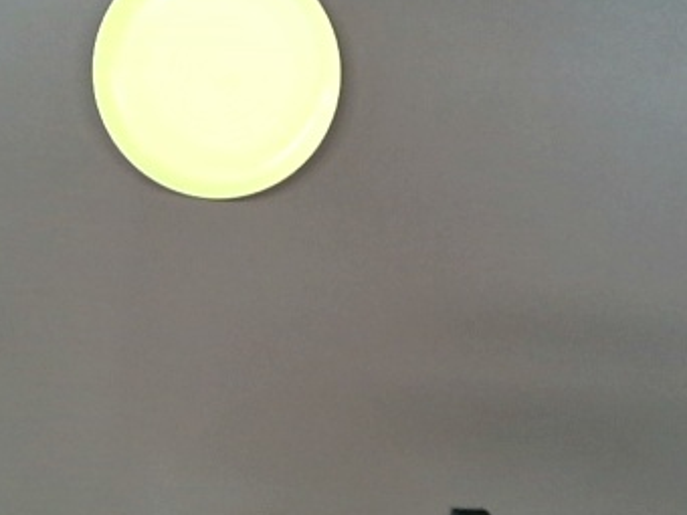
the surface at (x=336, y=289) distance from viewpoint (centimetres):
63.5
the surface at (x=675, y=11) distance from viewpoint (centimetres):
60.6
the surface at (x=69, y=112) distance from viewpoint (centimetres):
59.1
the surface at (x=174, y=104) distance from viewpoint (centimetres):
59.1
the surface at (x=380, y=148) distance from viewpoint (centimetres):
61.3
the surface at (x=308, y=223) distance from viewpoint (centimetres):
62.2
